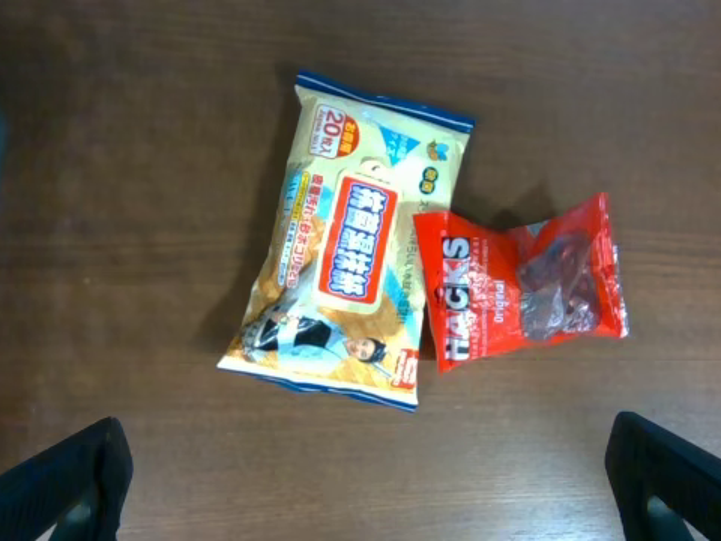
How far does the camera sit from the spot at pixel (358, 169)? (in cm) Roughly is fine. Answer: Somewhere near 35 cm.
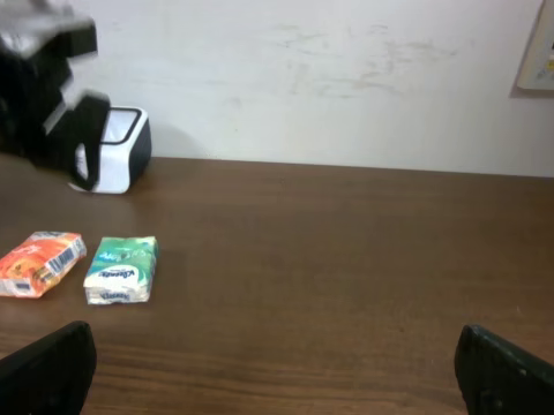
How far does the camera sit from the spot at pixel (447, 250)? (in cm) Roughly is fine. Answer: Somewhere near 43 cm.
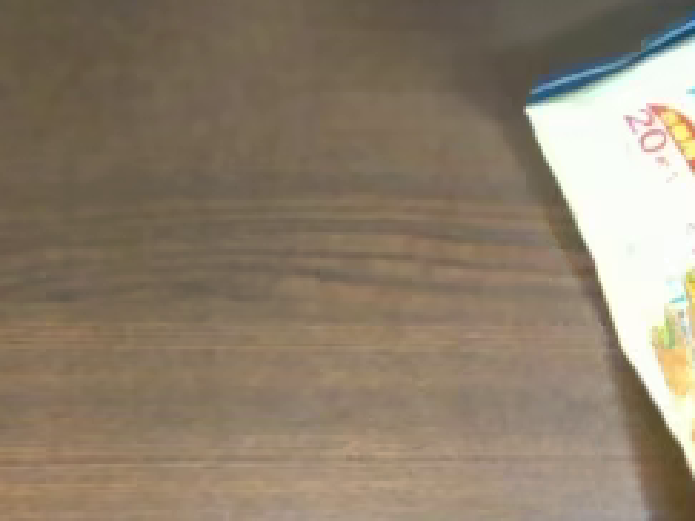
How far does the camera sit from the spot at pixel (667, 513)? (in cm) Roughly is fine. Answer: Somewhere near 42 cm.
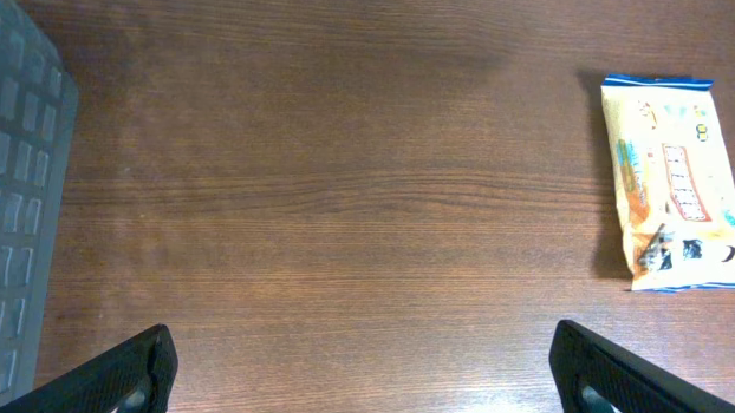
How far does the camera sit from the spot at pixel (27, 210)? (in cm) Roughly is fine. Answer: Somewhere near 28 cm.
